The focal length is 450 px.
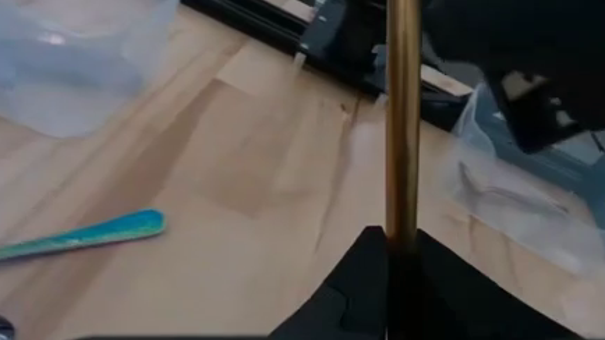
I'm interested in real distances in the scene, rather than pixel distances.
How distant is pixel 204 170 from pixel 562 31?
27.1 centimetres

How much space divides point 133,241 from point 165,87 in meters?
0.170

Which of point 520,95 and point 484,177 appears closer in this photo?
point 520,95

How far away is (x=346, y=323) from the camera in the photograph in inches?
2.40

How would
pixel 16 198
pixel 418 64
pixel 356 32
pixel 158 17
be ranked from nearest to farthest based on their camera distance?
1. pixel 418 64
2. pixel 16 198
3. pixel 158 17
4. pixel 356 32

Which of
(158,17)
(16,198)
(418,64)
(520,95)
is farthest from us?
(158,17)

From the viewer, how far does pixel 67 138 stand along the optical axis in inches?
12.65

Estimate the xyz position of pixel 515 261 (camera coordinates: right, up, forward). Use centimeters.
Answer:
(19.9, -8.6, 40.0)

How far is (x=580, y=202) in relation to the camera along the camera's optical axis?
528mm

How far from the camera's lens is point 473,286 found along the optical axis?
0.071 metres

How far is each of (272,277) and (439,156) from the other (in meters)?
0.278

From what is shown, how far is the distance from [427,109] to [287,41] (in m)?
0.185

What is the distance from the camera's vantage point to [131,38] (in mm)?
326

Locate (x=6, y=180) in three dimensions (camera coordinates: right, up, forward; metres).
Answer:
(-0.169, -0.006, 0.281)

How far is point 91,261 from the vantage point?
0.261 m

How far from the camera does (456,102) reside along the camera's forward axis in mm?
535

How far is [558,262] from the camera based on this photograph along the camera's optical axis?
1.384ft

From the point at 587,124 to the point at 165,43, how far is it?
0.406 metres

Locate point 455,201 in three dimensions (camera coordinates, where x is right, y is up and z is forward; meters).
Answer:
(0.153, -0.031, 0.438)

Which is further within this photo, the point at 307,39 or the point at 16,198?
the point at 307,39

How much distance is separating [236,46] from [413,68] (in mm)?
448

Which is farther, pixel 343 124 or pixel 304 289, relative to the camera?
pixel 343 124

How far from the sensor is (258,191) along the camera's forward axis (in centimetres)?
35.0
